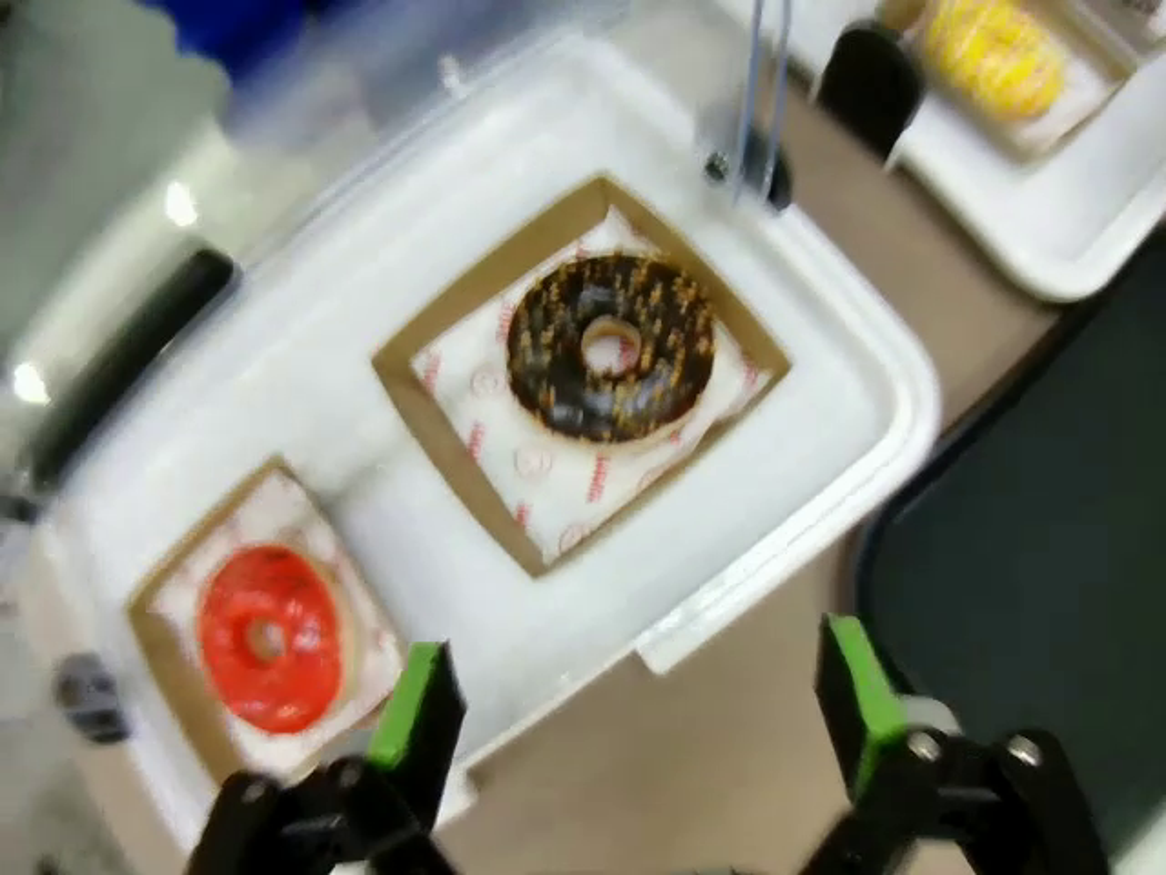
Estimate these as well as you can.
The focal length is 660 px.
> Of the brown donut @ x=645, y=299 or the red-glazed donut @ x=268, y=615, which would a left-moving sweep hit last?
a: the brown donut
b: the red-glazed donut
b
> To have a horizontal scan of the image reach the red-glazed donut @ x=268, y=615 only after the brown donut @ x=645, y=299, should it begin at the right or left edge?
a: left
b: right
b
